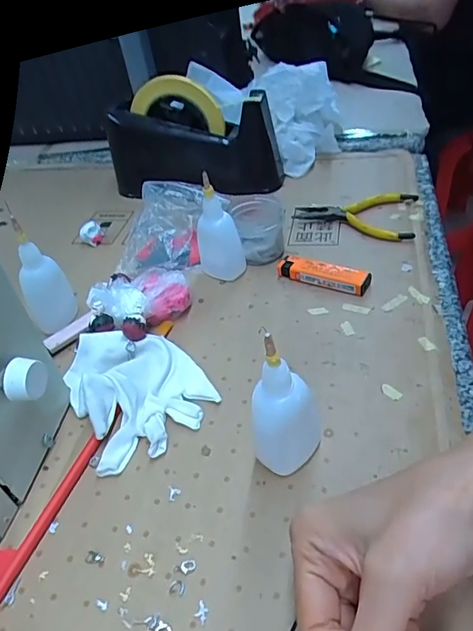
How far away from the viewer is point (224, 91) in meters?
0.582

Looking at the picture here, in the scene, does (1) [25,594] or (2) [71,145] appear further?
(2) [71,145]

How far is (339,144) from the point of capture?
0.665 m

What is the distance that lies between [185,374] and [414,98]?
2.238 feet

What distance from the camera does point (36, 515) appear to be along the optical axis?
0.302 m

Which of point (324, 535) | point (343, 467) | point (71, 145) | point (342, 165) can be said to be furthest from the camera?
point (71, 145)

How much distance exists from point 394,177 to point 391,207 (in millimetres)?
97

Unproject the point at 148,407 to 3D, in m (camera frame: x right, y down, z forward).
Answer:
(-0.061, 0.064, 0.340)

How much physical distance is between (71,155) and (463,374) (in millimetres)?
694

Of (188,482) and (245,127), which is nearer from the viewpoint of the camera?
(188,482)

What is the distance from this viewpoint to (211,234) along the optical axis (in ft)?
1.419

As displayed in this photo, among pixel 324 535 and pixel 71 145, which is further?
pixel 71 145

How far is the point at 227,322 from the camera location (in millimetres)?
415

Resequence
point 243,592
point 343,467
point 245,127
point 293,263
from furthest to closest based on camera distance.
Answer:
point 245,127, point 293,263, point 343,467, point 243,592

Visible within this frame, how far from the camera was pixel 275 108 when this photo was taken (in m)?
0.641

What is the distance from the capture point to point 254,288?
1.460ft

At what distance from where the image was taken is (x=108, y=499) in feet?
0.995

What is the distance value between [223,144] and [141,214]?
0.135 meters

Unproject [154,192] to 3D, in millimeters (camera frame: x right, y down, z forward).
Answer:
(-93, -140, 549)

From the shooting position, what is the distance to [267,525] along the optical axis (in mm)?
278

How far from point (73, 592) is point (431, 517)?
0.639ft

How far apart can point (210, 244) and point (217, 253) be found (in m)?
0.011

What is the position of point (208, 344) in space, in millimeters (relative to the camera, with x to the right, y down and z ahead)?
(-23, 23, 396)
